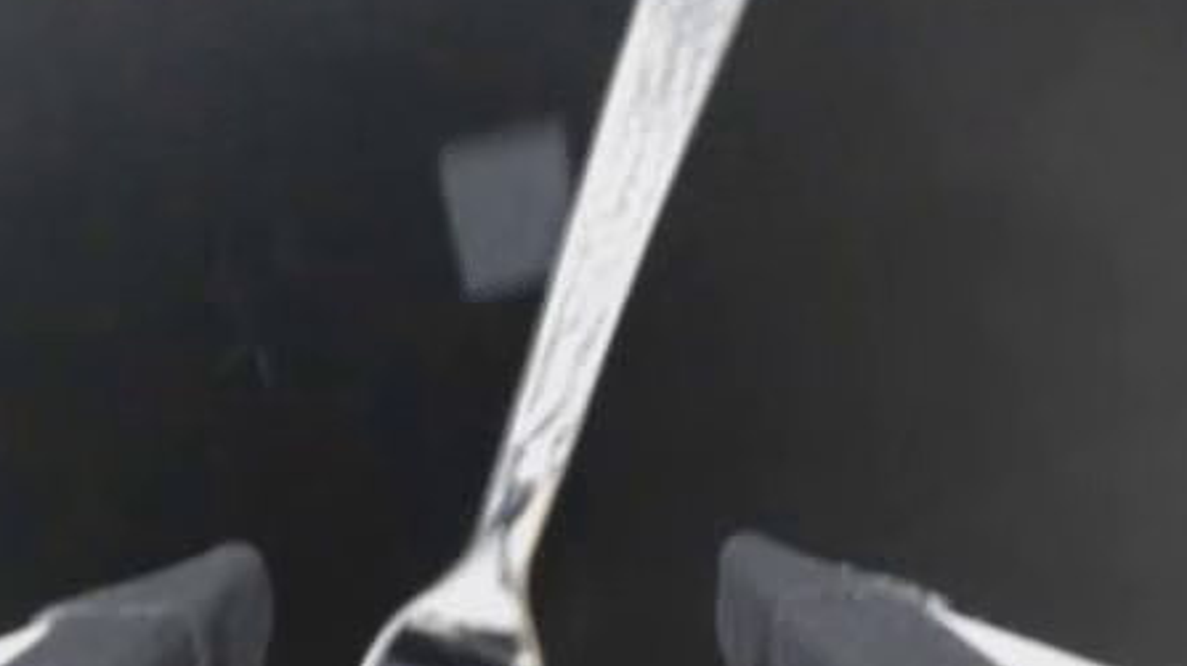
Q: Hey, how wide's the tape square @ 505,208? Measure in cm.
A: 1.8 centimetres
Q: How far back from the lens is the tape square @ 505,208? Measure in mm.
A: 247 millimetres
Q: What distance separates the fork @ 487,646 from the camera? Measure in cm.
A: 24.9 centimetres
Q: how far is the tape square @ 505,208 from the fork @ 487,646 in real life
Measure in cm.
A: 6.4 centimetres
